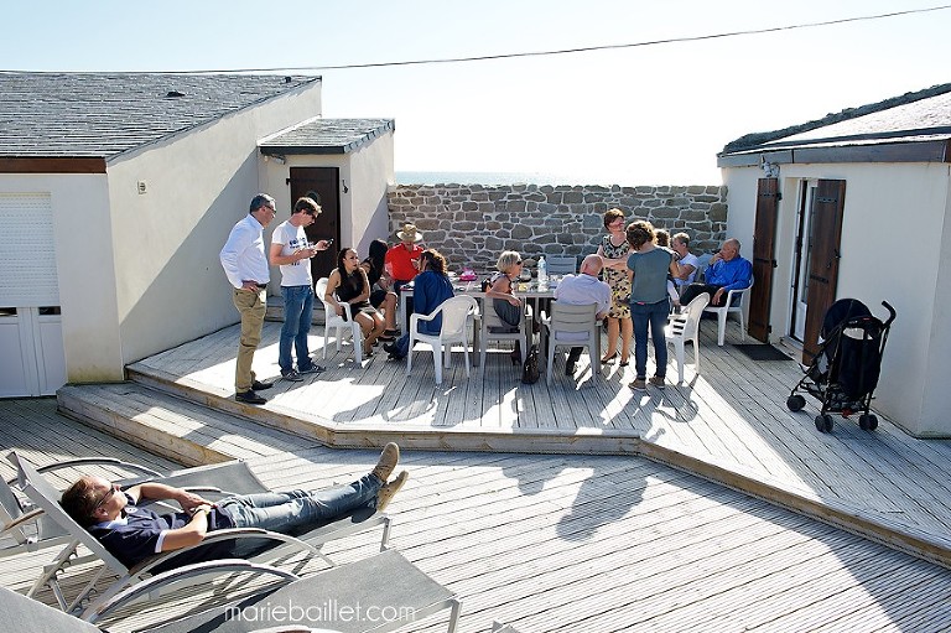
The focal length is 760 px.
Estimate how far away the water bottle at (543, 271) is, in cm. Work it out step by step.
Opposite edges: (541, 256), (543, 286)
Real size ≈ 31.4 cm
Apparent size = √((543 − 541)² + (286 − 256)²) = 30 px
Depth = focal length × real size / apparent size = 760 × 31.4 / 30 = 795.5 cm
